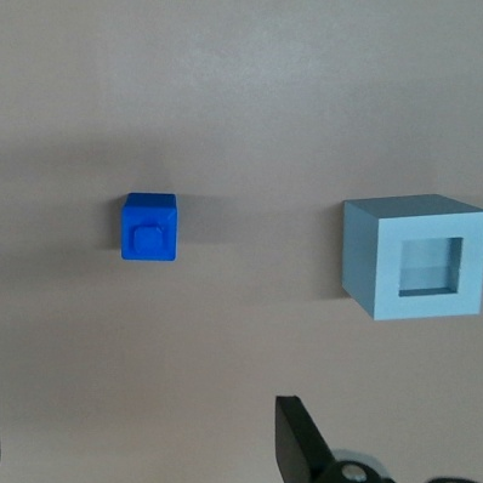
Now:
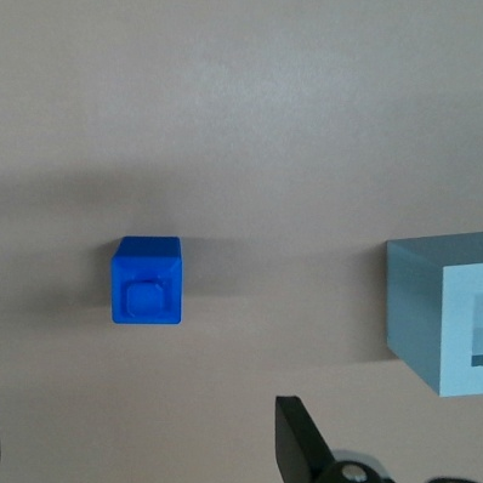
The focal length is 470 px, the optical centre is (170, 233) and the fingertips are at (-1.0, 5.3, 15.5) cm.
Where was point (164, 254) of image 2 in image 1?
[163, 206]
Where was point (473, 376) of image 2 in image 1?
[399, 305]
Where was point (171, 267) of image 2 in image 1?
[169, 215]
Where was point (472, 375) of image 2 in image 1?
[399, 304]
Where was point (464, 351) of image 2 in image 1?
[393, 285]
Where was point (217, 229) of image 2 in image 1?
[207, 189]
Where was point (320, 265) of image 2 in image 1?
[290, 219]
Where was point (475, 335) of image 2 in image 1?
[402, 273]
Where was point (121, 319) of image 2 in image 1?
[129, 256]
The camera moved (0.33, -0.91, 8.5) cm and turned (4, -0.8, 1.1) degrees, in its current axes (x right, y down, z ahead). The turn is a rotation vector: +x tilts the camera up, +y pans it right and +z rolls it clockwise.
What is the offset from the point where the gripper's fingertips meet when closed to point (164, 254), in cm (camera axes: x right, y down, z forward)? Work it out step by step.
In image 1: (163, 206)
Lens distortion: small
With the camera's turn undone = (163, 206) rotated by (-4, 0.8, -1.1) degrees = (169, 239)
Disparity in y = 239 - 254 = -15 px
Pixels from centre = 239 - 233 = 6 px
Depth = (focal length * move down - pixels from centre * move ahead) / disparity = (470 * (-0.91) - 6 * 8.5) / (-15) = (-427.7 - 51) / (-15) = -478.7 / (-15) = 31.9 cm
Right of the camera = (x - centre x) * depth / focal length = (164 - 170) * 31.9 / 470 = -0.4 cm
Down from the camera = (y - centre y) * depth / focal length = (254 - 233) * 31.9 / 470 = 1.4 cm
From the fingertips = (right, down, depth) - fingertips = (-0.4, 1.4, 31.9) - (-1.0, 5.3, 15.5) = (0.6, -3.9, 16.4) cm
Would the fingertips close on that exact spot? no
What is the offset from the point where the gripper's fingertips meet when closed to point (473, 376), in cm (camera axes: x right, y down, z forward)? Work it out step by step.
In image 1: (399, 305)
Lens distortion: small
With the camera's turn undone = (399, 305) rotated by (-4, 0.8, -1.1) degrees = (412, 335)
Disparity in x = 412 - 473 = -61 px
Pixels from centre = 412 - 170 = 242 px
Depth = (focal length * move right - pixels from centre * move ahead) / disparity = (470 * 0.33 - 242 * 8.5) / (-61) = (155.1 - 2057) / (-61) = -1901.9 / (-61) = 31.2 cm
Right of the camera ≈ 20.5 cm
Down from the camera ≈ 9.6 cm
From the fingertips = (right, down, depth) - fingertips = (20.5, 9.6, 31.2) - (-1.0, 5.3, 15.5) = (21.5, 4.3, 15.7) cm
Would the fingertips close on that exact spot? no
